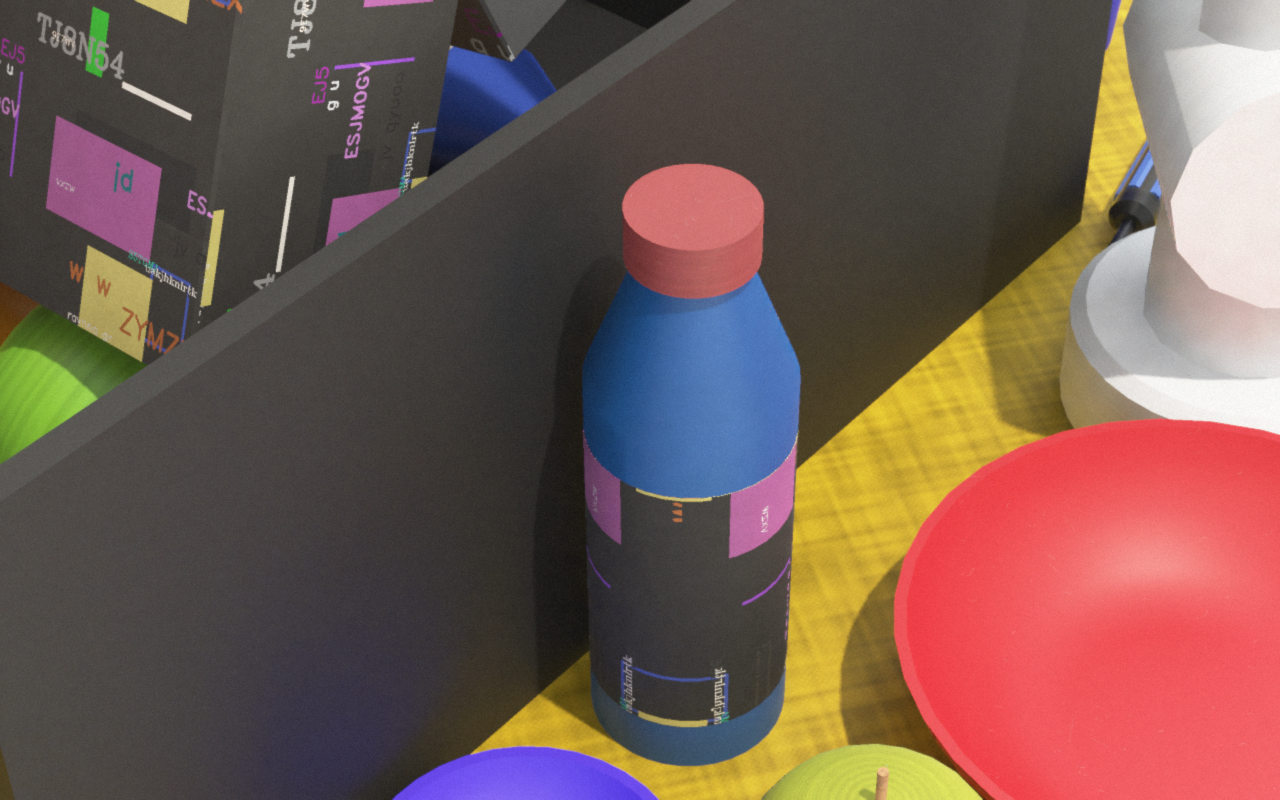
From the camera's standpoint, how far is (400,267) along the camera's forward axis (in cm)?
50.2

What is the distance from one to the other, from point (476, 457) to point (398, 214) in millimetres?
77

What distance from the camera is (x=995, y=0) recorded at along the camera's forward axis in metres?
0.659

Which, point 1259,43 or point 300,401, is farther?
point 1259,43

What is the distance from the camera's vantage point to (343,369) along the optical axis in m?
0.502

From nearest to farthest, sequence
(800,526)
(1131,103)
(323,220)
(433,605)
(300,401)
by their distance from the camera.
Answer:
(300,401), (323,220), (433,605), (800,526), (1131,103)

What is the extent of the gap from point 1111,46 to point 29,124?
1.403ft

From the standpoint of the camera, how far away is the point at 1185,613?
64.3cm

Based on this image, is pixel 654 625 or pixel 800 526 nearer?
pixel 654 625

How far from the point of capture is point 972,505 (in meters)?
0.633

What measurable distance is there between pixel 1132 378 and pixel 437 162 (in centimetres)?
22.6

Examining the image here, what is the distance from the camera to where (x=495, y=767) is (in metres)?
0.593

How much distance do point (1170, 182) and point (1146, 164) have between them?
15.9 centimetres

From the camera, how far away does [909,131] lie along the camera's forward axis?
2.142ft

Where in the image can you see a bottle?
(690, 477)

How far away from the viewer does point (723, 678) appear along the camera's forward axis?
23.29 inches

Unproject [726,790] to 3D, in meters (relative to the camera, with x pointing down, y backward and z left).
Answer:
(0.095, -0.606, -0.021)

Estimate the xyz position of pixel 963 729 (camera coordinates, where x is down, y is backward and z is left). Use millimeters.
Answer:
(79, -598, -78)
